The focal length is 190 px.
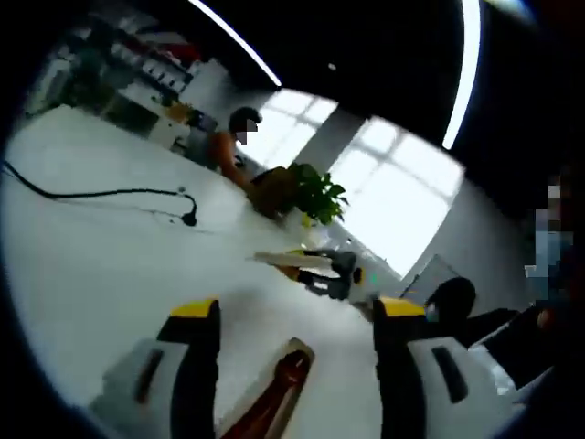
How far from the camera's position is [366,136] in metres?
2.643

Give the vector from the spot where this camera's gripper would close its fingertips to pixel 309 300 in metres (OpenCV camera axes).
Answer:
(0.031, 0.165, 0.345)

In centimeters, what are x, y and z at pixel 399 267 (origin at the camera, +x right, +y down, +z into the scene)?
(130.4, 63.8, 216.7)

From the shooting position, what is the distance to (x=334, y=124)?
2.849 m

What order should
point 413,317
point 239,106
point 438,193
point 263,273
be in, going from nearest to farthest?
point 413,317, point 263,273, point 438,193, point 239,106

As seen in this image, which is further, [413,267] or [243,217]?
[413,267]

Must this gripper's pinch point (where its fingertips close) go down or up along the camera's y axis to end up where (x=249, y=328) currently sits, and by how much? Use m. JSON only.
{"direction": "down", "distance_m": 0.114}

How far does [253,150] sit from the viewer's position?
352.7 centimetres

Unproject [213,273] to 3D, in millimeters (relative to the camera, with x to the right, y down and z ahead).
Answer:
(-149, 96, 303)

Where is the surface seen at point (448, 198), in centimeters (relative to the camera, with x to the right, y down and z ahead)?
(200.7, -25.3, 198.7)

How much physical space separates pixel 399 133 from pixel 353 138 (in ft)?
2.467

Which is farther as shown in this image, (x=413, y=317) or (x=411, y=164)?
(x=411, y=164)

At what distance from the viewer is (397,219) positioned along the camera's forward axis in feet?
7.528

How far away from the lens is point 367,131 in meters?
2.646

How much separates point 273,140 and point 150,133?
2.212m

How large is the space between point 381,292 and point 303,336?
6.87 inches

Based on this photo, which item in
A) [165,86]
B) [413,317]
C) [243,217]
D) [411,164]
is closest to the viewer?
[413,317]

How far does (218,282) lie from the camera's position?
291mm

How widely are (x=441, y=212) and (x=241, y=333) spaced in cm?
268.5

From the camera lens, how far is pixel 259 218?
0.848m

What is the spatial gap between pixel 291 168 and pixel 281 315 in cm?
82.7

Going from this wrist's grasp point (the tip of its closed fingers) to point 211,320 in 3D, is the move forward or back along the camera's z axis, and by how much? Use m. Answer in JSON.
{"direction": "back", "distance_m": 0.049}

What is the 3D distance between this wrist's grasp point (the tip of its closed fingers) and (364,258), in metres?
0.169

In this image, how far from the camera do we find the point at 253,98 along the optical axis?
3.869 meters

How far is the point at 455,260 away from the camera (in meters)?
1.839

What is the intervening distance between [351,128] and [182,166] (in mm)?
2719
